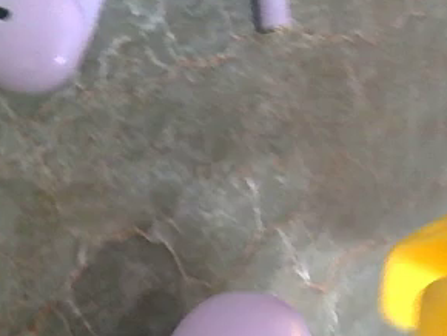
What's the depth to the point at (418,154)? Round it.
Approximately 7 inches.
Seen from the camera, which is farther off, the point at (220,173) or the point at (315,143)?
The point at (315,143).
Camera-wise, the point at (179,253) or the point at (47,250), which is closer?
The point at (47,250).
